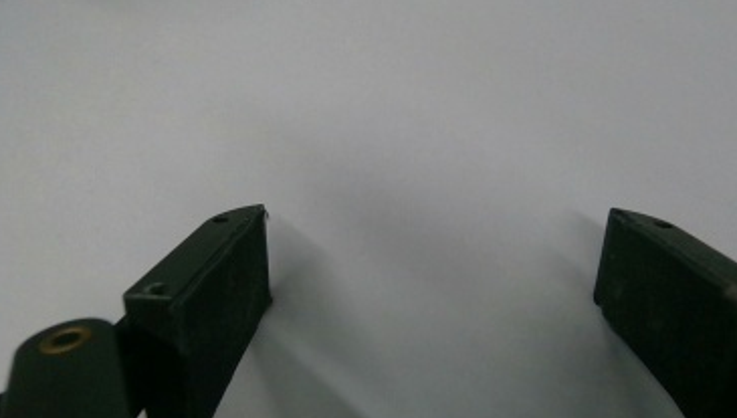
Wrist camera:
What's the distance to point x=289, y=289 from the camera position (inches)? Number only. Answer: 4.1
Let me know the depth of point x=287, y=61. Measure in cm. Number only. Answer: 13.8
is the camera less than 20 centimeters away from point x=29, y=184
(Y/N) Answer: Y
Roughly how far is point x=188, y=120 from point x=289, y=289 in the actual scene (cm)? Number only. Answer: 6.1
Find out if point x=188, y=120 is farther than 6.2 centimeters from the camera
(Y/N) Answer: Y
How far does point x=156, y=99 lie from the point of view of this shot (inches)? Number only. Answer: 5.2
